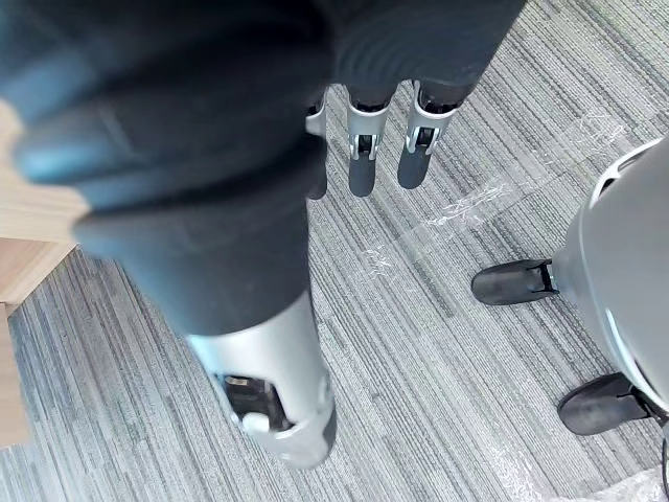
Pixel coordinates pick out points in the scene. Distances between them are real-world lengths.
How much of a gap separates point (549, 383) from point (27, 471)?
1586 millimetres

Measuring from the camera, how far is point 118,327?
2.993ft

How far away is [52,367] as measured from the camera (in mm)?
1033

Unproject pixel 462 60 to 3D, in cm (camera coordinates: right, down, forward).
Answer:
(3.5, -5.0, 7.9)

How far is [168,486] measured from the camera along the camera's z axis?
80.7 centimetres

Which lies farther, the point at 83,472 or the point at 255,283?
the point at 83,472

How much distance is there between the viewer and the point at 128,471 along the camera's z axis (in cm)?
87.1

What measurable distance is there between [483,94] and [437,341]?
445 millimetres

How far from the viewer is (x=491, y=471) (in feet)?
1.75

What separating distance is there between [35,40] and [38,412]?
1.42 meters

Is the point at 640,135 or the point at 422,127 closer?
the point at 422,127

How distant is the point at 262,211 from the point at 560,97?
668 mm

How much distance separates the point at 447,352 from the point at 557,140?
1.301 ft

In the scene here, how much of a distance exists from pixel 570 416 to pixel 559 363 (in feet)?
0.27

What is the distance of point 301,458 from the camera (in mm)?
78

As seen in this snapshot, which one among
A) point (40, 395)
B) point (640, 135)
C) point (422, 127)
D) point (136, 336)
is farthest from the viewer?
point (40, 395)

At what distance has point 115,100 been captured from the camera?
36 mm

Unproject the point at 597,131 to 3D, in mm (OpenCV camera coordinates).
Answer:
(431, -206, 495)

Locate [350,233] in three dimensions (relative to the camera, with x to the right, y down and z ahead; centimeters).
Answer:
(5.4, -5.8, 64.3)

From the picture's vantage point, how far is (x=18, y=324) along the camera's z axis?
3.451 feet

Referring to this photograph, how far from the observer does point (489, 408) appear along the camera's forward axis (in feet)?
1.77

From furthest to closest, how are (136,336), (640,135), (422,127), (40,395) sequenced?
1. (40,395)
2. (136,336)
3. (640,135)
4. (422,127)

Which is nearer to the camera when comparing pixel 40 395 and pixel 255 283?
pixel 255 283
